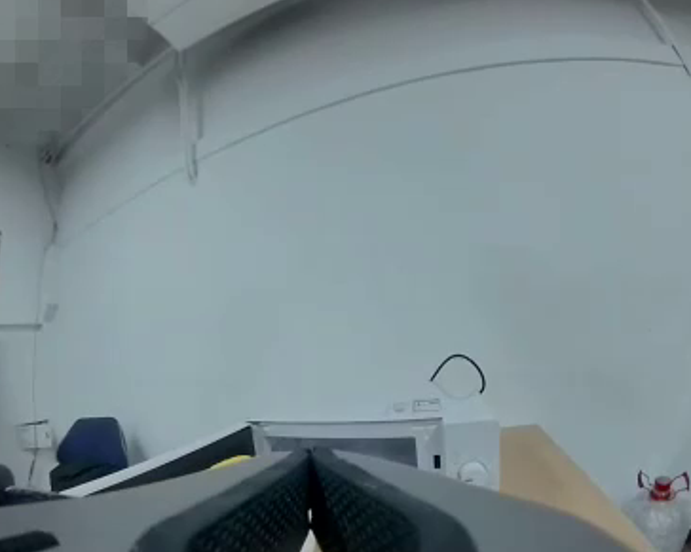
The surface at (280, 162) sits 111 cm from the camera.
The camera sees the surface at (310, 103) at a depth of 112 cm.
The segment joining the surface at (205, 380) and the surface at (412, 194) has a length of 108 cm.
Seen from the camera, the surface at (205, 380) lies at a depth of 106 cm.
